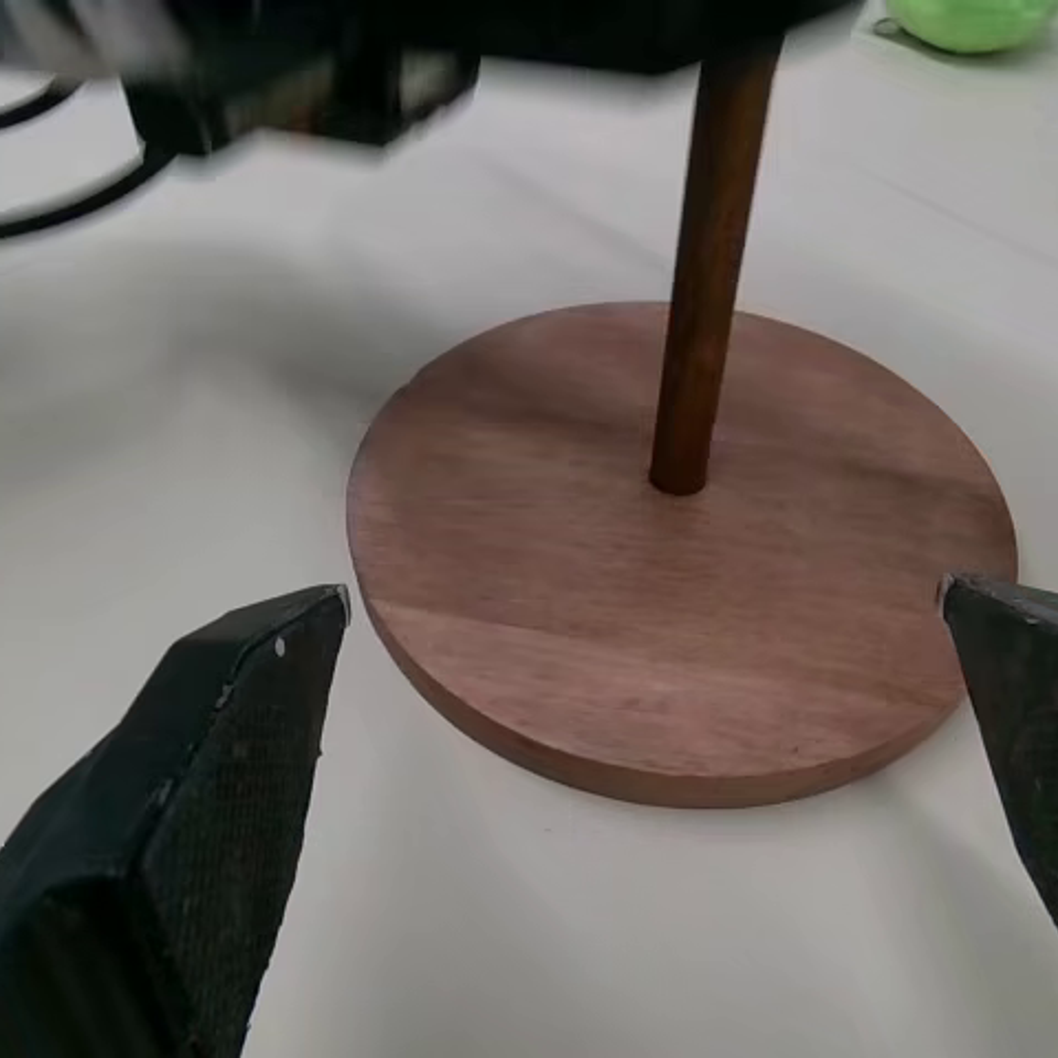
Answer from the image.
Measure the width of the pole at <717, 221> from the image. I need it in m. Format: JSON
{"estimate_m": 0.011}
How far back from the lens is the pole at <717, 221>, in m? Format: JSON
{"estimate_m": 0.146}
